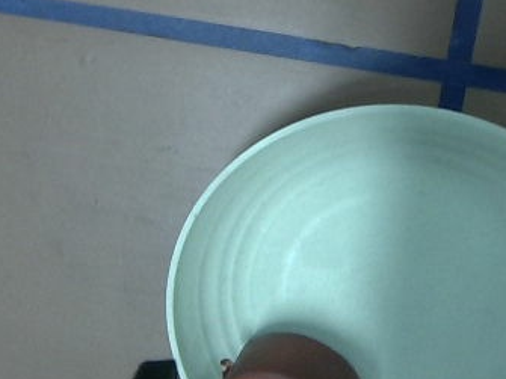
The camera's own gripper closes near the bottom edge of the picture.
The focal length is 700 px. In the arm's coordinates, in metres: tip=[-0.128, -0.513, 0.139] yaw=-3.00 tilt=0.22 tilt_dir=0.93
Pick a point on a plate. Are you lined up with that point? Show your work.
Plate: pixel (414, 237)
Spot straight below the gripper: (414, 175)
Offset right in the image ≈ 0.000 m
Offset up in the image ≈ -0.029 m
Image right, in the arm's axes = (cos(yaw), sin(yaw)) = (cos(-3.00), sin(-3.00)) = (-0.990, -0.141)
Image up, in the arm's axes = (-sin(yaw), cos(yaw)) = (0.141, -0.990)
Move = offset right · image right + offset up · image up = 0.000 · (-0.990, -0.141) + (-0.029) · (0.141, -0.990) = (-0.004, 0.029) m
Target = tip + move = (-0.128, -0.513) + (-0.004, 0.029) = (-0.132, -0.484) m
Length of the move = √((-0.004)² + 0.029²) = 0.029 m
Lined up (within 0.02 m)? 0.029 ≥ 0.02, so no
